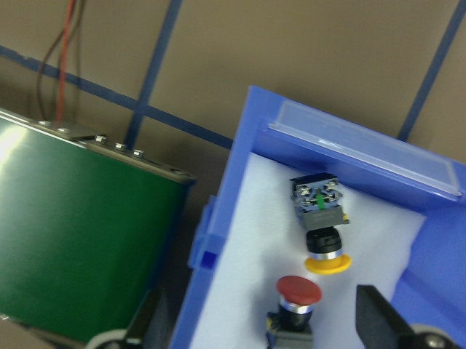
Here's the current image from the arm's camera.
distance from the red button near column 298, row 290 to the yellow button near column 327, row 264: 3.2 cm.
